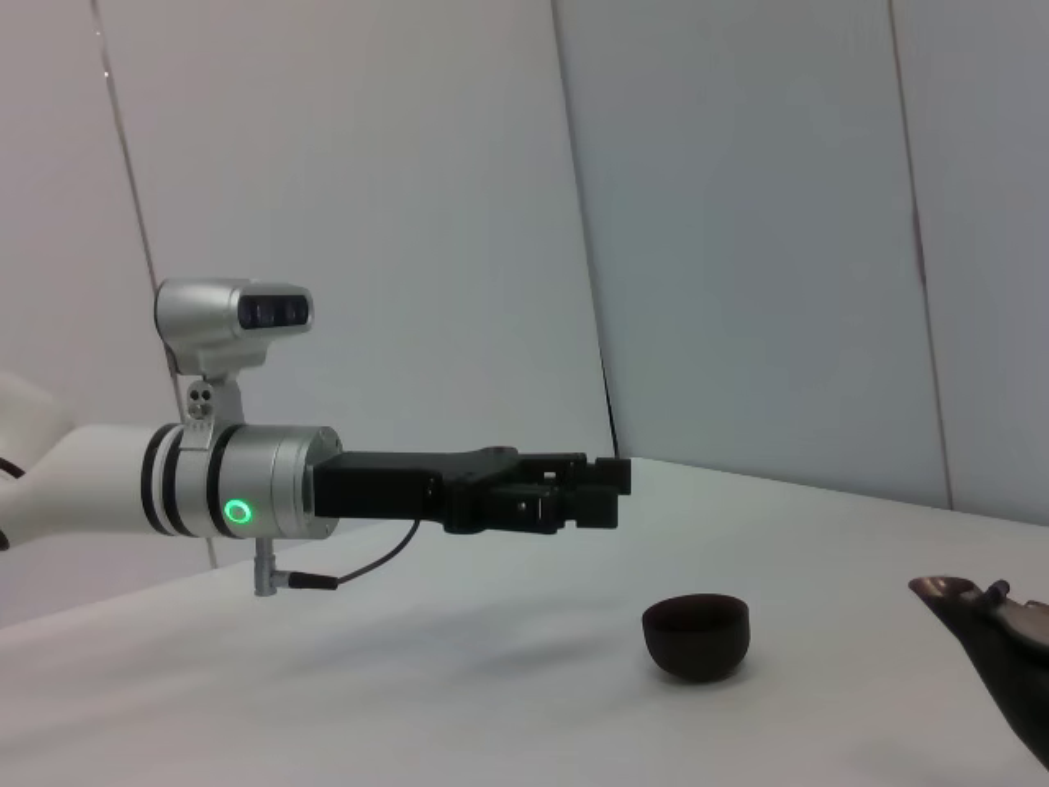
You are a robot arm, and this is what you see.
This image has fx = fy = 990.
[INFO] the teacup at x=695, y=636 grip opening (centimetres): 5
